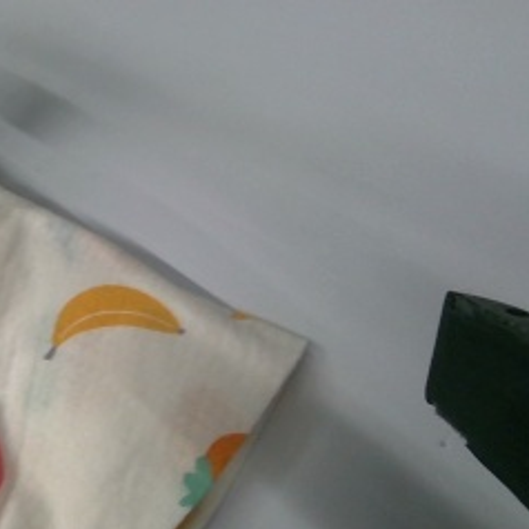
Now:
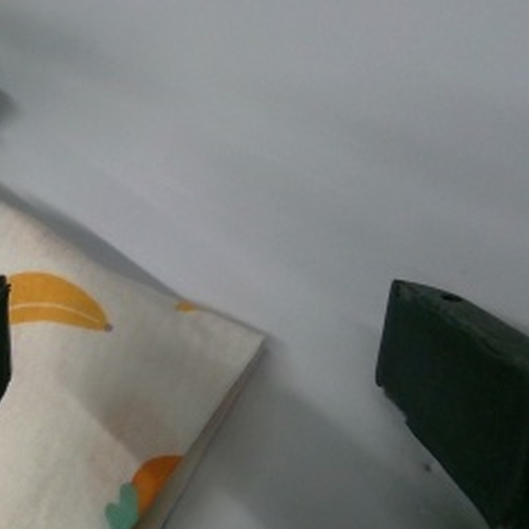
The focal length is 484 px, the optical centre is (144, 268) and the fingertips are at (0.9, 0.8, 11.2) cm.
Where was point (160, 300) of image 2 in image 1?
[218, 310]
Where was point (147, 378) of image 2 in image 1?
[215, 373]
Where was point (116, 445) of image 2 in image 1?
[191, 426]
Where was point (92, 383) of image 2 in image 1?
[168, 376]
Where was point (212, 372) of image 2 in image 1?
[268, 369]
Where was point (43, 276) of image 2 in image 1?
[122, 289]
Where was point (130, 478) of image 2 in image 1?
[204, 452]
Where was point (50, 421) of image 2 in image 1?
[131, 407]
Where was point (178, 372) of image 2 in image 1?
[239, 369]
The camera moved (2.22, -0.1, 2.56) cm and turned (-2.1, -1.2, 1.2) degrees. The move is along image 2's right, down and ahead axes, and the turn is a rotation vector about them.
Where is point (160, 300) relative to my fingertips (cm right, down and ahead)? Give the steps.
Same point in image 1: (218, 310)
Lens distortion: small
Corrected for the turn = (218, 310) rotated by (2.1, 1.2, -1.2) degrees = (229, 291)
Shift in x = 229 - 160 = 69 px
Pixels from centre = 229 - 144 = 85 px
Depth = (focal length * move right - pixels from centre * move ahead) / shift = (484 * 2.22 - 85 * 2.56) / 69 = (1074.48 - 217.6) / 69 = 856.88 / 69 = 12.4 cm
Right of the camera = (x - centre x) * depth / focal length = (160 - 144) * 12.4 / 484 = 0.4 cm
Down from the camera = (y - centre y) * depth / focal length = (300 - 268) * 12.4 / 484 = 0.8 cm
Offset = (right, down, depth) - fingertips = (0.4, 0.8, 12.4) - (0.9, 0.8, 11.2) = (-0.5, 0.0, 1.2) cm
Would the fingertips close on that exact spot? maybe
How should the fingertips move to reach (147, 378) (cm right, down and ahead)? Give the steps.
Same point in image 1: (215, 373)
Lens distortion: small
Corrected for the turn = (215, 373) rotated by (2.1, 1.2, -1.2) degrees = (227, 353)
Shift in x = 227 - 147 = 80 px
Pixels from centre = 227 - 144 = 83 px
Depth = (focal length * move right - pixels from centre * move ahead) / shift = (484 * 2.22 - 83 * 2.56) / 80 = (1074.48 - 212.48) / 80 = 862 / 80 = 10.8 cm
Right of the camera = (x - centre x) * depth / focal length = (147 - 144) * 10.8 / 484 = 0.1 cm
Down from the camera = (y - centre y) * depth / focal length = (378 - 268) * 10.8 / 484 = 2.5 cm
Offset = (right, down, depth) - fingertips = (0.1, 2.5, 10.8) - (0.9, 0.8, 11.2) = (-0.8, 1.7, -0.4) cm
Would the fingertips close on that exact spot? maybe
